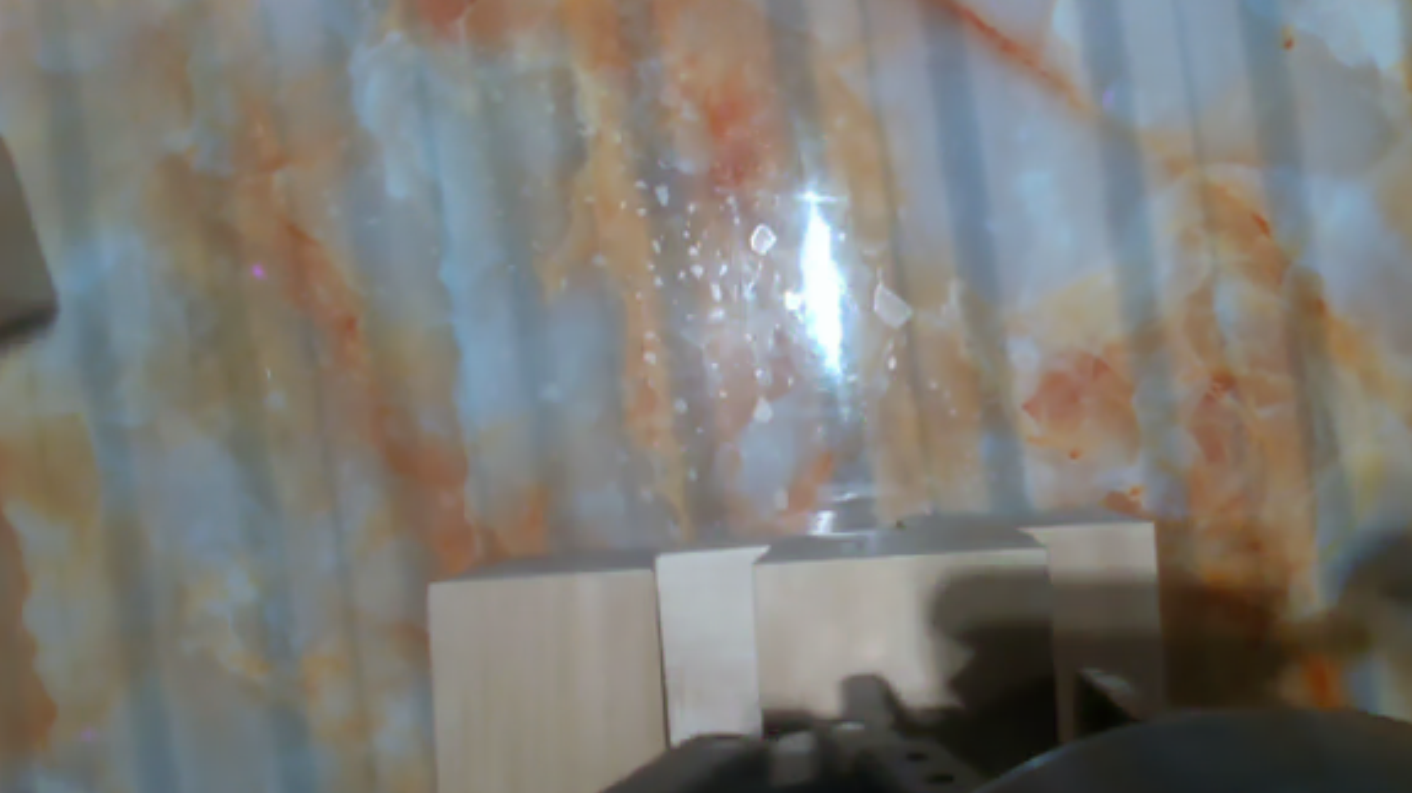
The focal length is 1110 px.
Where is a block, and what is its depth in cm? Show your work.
Pixel: (546, 678)
Edges: (434, 698), (661, 681)
Size in the image = sqrt((661 - 434)^2 + (698 - 681)^2) = 228 px
Real size: about 5.8 cm
Distance from the camera = focal length * real size / size in the image = 1110 * 5.8 / 228 = 28.2 cm
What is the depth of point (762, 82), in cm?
33.3
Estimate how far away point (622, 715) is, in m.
0.279
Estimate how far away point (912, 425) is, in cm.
33.1
